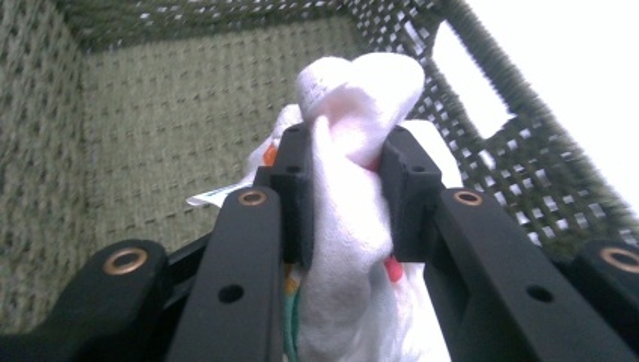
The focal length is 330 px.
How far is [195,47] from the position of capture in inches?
11.58

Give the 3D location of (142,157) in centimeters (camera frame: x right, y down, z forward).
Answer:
(-13.0, -1.7, 24.1)

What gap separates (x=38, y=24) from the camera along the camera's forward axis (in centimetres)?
21.7

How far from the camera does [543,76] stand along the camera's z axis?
33.8cm

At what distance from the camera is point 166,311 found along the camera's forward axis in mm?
63

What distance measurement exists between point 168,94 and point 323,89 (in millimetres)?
214

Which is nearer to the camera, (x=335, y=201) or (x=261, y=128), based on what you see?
(x=335, y=201)

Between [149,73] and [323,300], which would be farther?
[149,73]

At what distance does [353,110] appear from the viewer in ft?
0.328

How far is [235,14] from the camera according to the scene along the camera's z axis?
1.002 feet

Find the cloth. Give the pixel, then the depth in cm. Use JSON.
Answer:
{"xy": [354, 198], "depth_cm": 9.4}

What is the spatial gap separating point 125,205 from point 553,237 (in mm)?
260

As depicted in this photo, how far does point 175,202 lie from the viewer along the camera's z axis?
229 millimetres

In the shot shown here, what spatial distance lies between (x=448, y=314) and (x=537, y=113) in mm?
127

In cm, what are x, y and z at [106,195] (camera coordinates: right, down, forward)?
(-14.7, 1.0, 22.6)

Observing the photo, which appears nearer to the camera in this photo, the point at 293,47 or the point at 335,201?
the point at 335,201

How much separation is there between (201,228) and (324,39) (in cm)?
21.3

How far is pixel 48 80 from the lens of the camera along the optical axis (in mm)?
212
